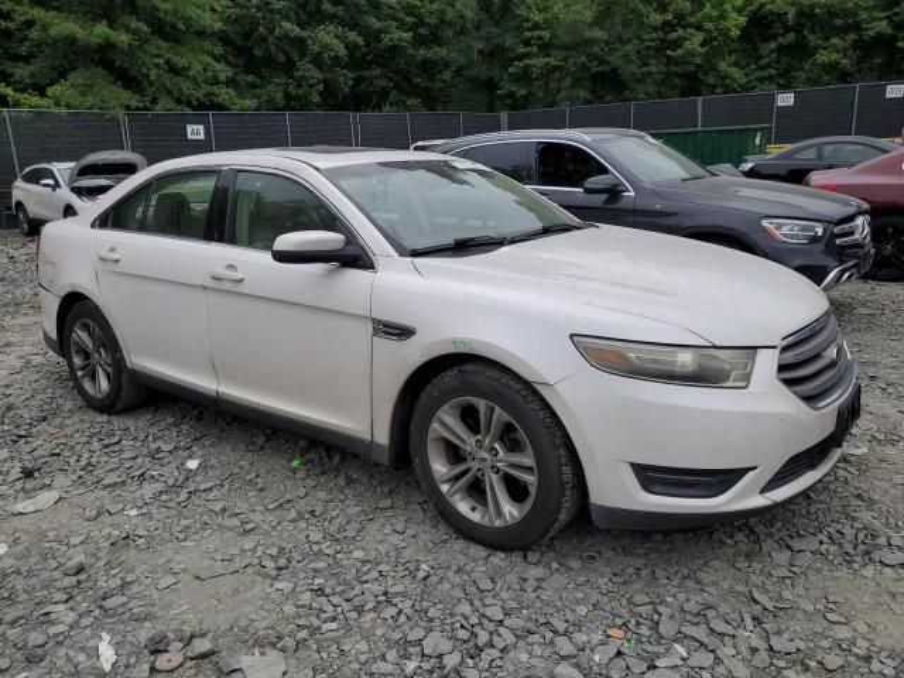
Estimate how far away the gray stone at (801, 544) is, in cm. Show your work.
Edges: (787, 544), (820, 543)
Actual size ≈ 13.3 cm
Size in pixels = sqrt((820 - 787)^2 + (544 - 543)^2) = 33 px
Focal length ≈ 780 px
Depth = focal length * actual size / size in pixels = 780 * 13.3 / 33 = 314.4 cm
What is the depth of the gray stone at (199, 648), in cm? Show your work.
Edges: (186, 649), (215, 649)
Actual size ≈ 10.0 cm
Size in pixels = 215 - 186 = 29 px
Depth = focal length * actual size / size in pixels = 780 * 10.0 / 29 = 269.0 cm
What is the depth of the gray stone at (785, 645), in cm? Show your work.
Edges: (768, 642), (798, 647)
Actual size ≈ 9.8 cm
Size in pixels = sqrt((798 - 768)^2 + (647 - 642)^2) = 30 px
Depth = focal length * actual size / size in pixels = 780 * 9.8 / 30 = 254.8 cm
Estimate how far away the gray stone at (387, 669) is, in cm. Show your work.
Edges: (371, 666), (400, 672)
Actual size ≈ 9.6 cm
Size in pixels = sqrt((400 - 371)^2 + (672 - 666)^2) = 30 px
Depth = focal length * actual size / size in pixels = 780 * 9.6 / 30 = 249.6 cm
